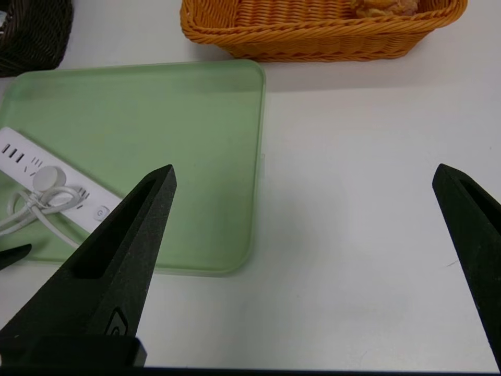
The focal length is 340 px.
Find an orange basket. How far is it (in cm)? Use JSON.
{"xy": [267, 30], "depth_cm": 34.7}
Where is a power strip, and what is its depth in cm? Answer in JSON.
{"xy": [12, 153], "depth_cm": 41.4}
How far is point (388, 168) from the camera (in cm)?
36.8
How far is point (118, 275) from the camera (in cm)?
7.5
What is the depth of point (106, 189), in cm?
41.1
